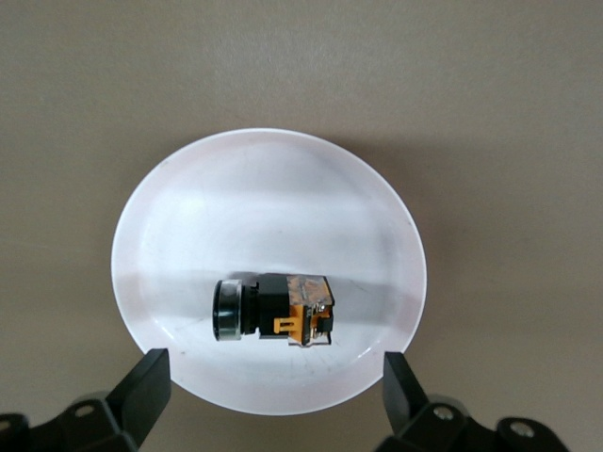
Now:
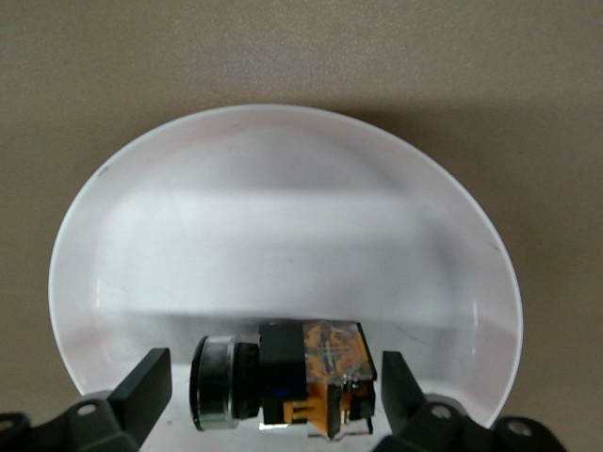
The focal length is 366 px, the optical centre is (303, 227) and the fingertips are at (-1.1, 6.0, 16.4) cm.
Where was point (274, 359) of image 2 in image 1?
[268, 292]
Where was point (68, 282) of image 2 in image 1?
[125, 240]
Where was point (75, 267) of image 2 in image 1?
[131, 231]
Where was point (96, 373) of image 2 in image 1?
[134, 303]
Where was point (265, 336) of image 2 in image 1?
[261, 281]
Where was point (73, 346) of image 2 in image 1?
[122, 284]
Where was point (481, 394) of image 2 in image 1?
[403, 325]
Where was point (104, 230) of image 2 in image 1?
[152, 207]
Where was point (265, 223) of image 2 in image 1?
[264, 205]
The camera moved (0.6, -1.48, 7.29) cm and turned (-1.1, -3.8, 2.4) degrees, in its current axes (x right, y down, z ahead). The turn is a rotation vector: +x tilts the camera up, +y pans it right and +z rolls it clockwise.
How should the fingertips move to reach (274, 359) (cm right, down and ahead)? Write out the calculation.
In image 1: (268, 292)
Lens distortion: small
Corrected for the turn = (268, 292) rotated by (1.1, 3.8, -2.4) degrees = (295, 285)
Shift in y = 285 - 359 = -74 px
Pixels from centre = 285 - 227 = 58 px
Depth = (focal length · move down - pixels from centre · move ahead) / shift = (366 · (-1.48) - 58 · 7.29) / (-74) = (-541.68 - 422.82) / (-74) = -964.5 / (-74) = 13.0 cm
Right of the camera = (x - centre x) · depth / focal length = (274 - 303) · 13.0 / 366 = -1.0 cm
Down from the camera = (y - centre y) · depth / focal length = (359 - 227) · 13.0 / 366 = 4.7 cm
Offset = (right, down, depth) - fingertips = (-1.0, 4.7, 13.0) - (-1.1, 6.0, 16.4) = (0.1, -1.3, -3.4) cm
Between the fingers? maybe
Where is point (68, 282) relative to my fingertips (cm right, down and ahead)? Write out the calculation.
In image 1: (125, 240)
Lens distortion: small
Corrected for the turn = (125, 240) rotated by (1.1, 3.8, -2.4) degrees = (155, 239)
Shift in x = 155 - 68 = 87 px
Pixels from centre = 155 - 303 = -148 px
Depth = (focal length · move right - pixels from centre · move ahead) / shift = (366 · 0.6 - (-148) · 7.29) / 87 = (219.6 - (-1078.92)) / 87 = 1298.52 / 87 = 14.9 cm
Right of the camera = (x - centre x) · depth / focal length = (68 - 303) · 14.9 / 366 = -9.6 cm
Down from the camera = (y - centre y) · depth / focal length = (282 - 227) · 14.9 / 366 = 2.2 cm
Offset = (right, down, depth) - fingertips = (-9.6, 2.2, 14.9) - (-1.1, 6.0, 16.4) = (-8.5, -3.8, -1.5) cm
Between the fingers? no
